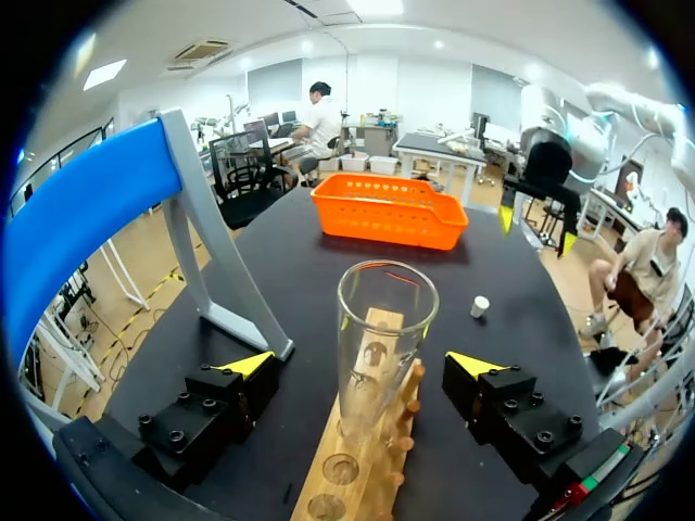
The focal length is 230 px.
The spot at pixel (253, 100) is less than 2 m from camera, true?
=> no
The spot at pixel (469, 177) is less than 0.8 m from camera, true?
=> no
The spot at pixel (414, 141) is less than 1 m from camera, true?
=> no
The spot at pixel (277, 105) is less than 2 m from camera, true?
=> no
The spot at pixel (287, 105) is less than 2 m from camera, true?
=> no
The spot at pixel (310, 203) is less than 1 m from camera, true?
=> yes
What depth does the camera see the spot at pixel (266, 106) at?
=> around 4.34 m
